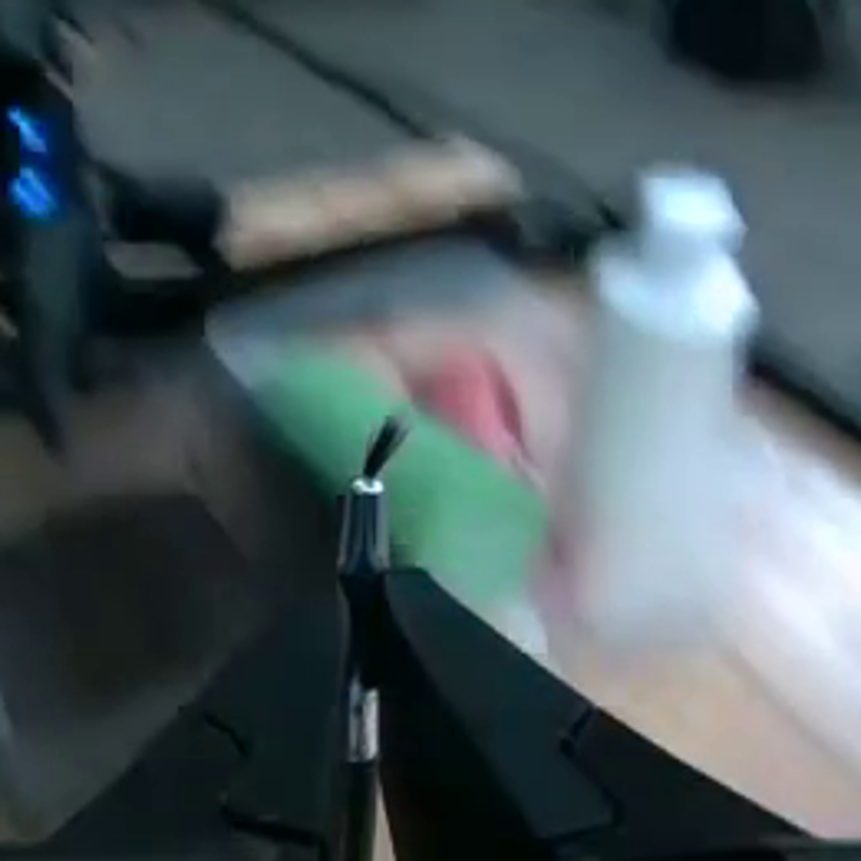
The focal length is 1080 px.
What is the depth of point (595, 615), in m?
0.403
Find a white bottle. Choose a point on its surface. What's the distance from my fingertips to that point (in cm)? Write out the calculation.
Where the fingertips would meet: at (382, 626), depth ≈ 10.9 cm
White bottle: at (674, 311), depth ≈ 32.9 cm
Forward = object depth − fingertip depth = 32.9 − 10.9 = 22.0 cm
Right of the fingertips ≈ 11.1 cm
Down from the fingertips ≈ -5.9 cm
Total distance = √(forward² + right² + down²) = √(22.0² + 11.1² + (-5.9)²) = 25.3 cm
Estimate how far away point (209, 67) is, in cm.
351.0
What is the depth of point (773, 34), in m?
3.088
